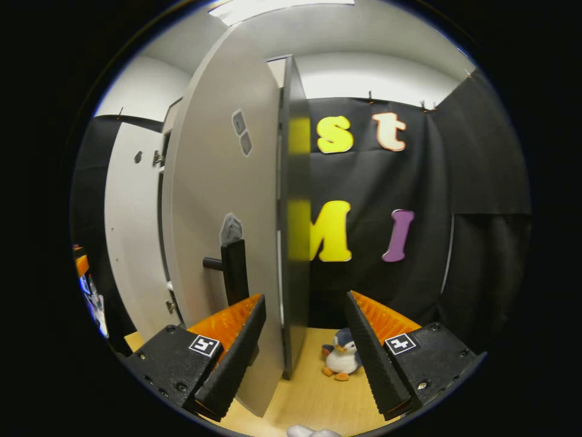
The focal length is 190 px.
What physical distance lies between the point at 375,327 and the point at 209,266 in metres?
0.14

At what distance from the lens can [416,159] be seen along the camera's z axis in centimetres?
67.0

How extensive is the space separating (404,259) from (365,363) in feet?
2.72

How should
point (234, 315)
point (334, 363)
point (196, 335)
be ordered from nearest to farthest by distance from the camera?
point (196, 335) → point (234, 315) → point (334, 363)

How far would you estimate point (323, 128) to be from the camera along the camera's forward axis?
0.76 metres

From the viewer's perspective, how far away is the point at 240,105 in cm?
17.8

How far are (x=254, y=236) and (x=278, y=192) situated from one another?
0.373 feet

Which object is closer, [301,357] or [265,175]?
[265,175]

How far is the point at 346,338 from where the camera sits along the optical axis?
0.39m

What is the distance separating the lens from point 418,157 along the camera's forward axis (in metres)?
0.67

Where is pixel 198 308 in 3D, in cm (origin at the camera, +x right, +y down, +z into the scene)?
(-8.3, 8.6, 12.5)

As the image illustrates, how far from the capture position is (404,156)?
685mm

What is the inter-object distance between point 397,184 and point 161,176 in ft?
3.12

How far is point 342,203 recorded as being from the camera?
0.77 m

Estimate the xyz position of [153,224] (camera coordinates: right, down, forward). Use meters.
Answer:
(-0.465, 0.008, 0.479)

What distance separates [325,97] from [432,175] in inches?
28.10

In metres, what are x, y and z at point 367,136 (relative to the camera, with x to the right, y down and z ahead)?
(0.347, -0.448, 0.719)

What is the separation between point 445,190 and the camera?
63.6cm

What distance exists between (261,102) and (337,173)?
1.941 feet

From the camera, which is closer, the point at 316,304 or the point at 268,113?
the point at 268,113

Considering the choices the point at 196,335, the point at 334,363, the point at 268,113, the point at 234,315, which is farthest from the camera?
the point at 334,363

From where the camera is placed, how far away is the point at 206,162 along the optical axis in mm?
143

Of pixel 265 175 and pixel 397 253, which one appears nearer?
pixel 265 175
